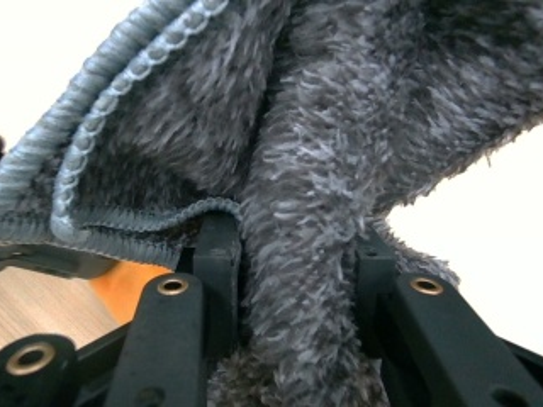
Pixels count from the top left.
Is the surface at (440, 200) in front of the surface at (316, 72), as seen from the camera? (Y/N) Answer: N
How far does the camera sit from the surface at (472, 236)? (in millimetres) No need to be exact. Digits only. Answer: 281
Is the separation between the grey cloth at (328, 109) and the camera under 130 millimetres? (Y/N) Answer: Y
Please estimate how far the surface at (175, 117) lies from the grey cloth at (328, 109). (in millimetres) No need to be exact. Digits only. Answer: 32
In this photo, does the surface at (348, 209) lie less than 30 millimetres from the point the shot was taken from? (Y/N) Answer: N
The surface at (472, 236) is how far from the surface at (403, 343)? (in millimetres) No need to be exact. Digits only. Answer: 246
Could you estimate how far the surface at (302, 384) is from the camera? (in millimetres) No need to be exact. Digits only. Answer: 71
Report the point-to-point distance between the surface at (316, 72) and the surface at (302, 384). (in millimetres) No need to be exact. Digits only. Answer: 63
